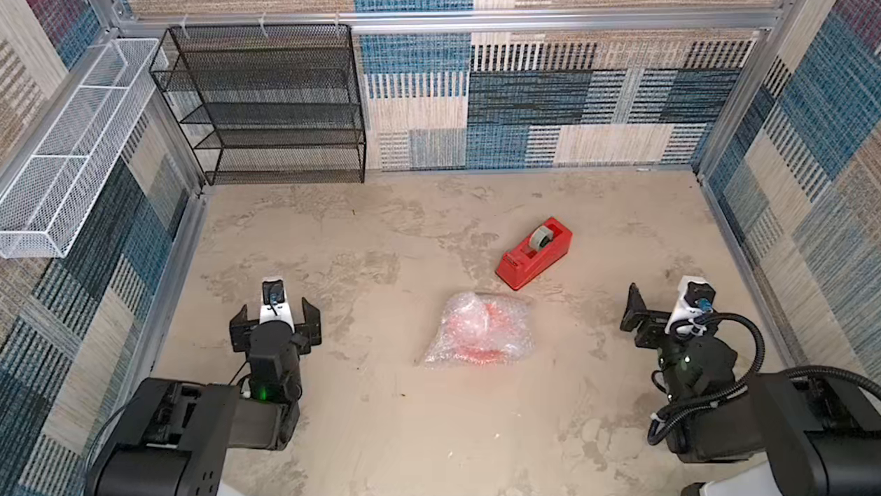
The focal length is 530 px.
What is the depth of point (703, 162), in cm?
123.6
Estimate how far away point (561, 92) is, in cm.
111.5
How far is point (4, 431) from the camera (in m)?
0.709
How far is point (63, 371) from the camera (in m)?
0.821
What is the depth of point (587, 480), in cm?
81.7
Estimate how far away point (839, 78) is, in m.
0.848
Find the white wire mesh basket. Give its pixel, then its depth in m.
(47, 206), 0.721 m
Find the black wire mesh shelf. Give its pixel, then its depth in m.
(262, 104), 1.118 m
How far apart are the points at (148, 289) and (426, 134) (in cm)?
66.2
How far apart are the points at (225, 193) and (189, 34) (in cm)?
38.1
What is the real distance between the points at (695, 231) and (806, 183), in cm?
23.4
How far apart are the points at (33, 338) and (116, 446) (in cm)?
41.6
